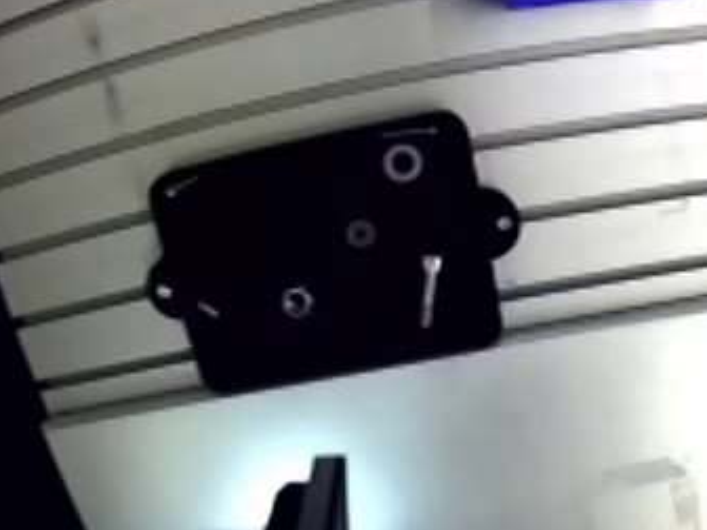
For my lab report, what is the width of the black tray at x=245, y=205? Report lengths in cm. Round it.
approximately 15 cm
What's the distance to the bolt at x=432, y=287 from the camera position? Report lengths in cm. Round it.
approximately 50 cm
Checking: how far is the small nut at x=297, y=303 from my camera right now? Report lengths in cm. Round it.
approximately 51 cm
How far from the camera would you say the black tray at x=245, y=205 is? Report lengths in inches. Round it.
approximately 19 in
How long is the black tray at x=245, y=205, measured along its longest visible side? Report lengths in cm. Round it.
approximately 25 cm
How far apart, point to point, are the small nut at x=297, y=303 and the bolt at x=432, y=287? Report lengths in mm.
approximately 86 mm
